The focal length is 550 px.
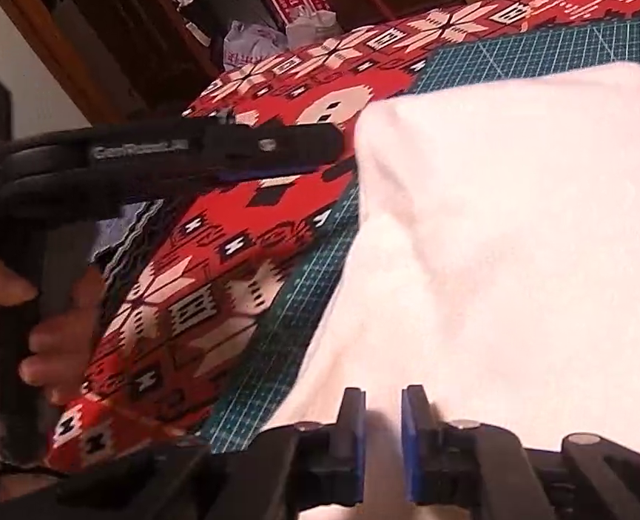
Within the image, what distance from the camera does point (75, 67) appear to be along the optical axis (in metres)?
1.683

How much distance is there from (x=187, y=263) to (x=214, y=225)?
0.115 ft

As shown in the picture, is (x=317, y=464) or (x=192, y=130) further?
(x=192, y=130)

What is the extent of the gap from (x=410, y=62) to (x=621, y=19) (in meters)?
0.176

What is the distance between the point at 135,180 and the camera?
0.187 m

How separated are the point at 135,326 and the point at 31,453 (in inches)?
5.81

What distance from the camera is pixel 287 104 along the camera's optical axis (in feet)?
1.612

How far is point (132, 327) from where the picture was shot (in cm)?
35.6

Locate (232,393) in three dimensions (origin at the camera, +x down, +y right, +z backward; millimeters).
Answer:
(65, -43, -259)

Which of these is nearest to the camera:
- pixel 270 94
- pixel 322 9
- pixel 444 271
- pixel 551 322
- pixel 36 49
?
pixel 551 322

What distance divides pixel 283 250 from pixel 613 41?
258mm

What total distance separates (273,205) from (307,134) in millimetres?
152

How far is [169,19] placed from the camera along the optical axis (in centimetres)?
197.4

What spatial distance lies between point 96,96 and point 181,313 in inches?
66.85

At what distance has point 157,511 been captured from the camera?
0.064m

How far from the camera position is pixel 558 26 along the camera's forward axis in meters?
0.362

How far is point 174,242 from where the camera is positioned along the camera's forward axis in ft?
1.332

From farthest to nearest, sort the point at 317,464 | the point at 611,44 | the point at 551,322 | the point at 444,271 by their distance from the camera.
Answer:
the point at 611,44 → the point at 444,271 → the point at 551,322 → the point at 317,464

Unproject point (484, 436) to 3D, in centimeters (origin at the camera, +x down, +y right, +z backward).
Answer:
(3.0, 2.8, -8.7)

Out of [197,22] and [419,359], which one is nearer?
[419,359]

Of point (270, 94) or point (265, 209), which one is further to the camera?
point (270, 94)

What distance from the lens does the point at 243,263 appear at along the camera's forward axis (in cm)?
33.9

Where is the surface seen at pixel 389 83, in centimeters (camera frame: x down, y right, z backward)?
(-14.1, 5.3, -41.9)
